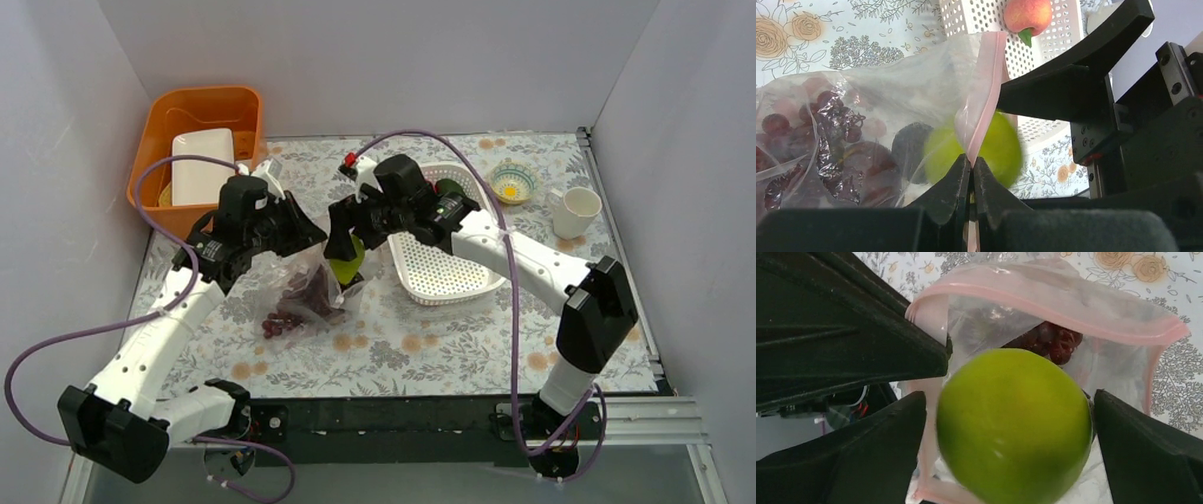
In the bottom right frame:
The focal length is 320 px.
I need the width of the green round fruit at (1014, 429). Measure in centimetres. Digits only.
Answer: 6.7
